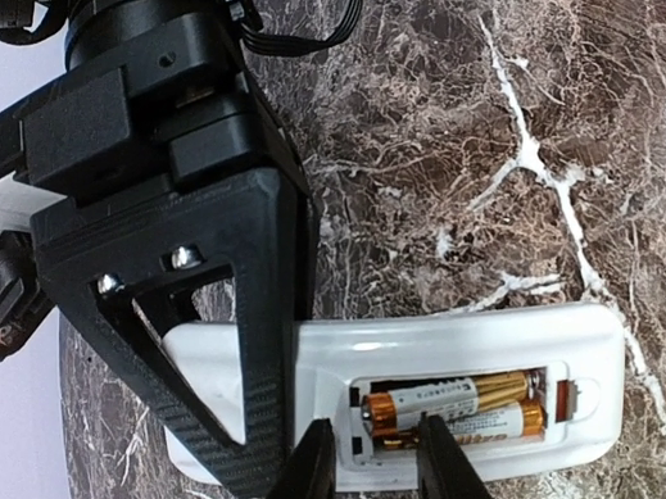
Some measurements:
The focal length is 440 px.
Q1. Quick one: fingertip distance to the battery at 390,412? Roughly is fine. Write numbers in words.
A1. Seven millimetres.

